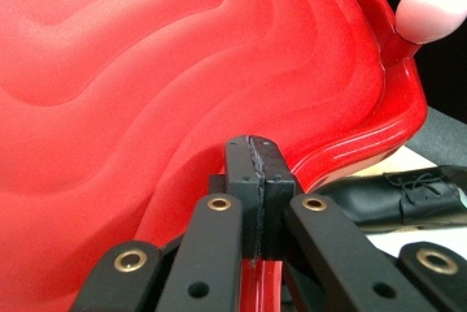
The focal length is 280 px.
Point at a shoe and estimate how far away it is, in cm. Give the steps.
Location: (441, 196)
Edge pixels: (403, 172), (407, 225)
Size in pixels = sqrt((407 - 403)^2 + (225 - 172)^2) = 53 px
True size ≈ 7.6 cm
Depth = focal length * true size / size in pixels = 280 * 7.6 / 53 = 40.2 cm
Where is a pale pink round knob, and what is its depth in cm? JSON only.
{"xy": [430, 18], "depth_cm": 13.8}
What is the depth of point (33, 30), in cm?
8.8
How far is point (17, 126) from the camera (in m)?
0.084
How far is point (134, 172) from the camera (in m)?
0.098
